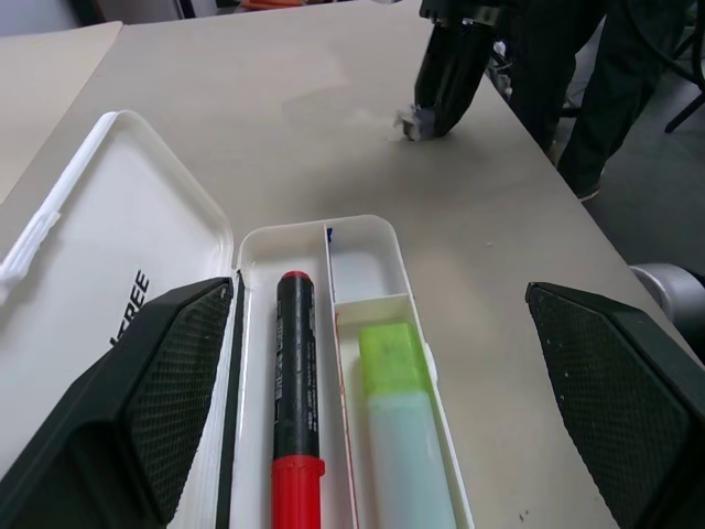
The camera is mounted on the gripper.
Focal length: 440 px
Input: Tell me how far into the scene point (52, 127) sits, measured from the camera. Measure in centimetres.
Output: 41.4
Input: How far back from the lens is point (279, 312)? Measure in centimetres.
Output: 21.9
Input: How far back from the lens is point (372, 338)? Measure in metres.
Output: 0.201
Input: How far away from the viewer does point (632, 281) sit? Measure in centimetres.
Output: 22.7
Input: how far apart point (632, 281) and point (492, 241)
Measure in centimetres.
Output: 7.5
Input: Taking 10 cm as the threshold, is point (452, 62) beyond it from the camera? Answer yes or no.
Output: yes
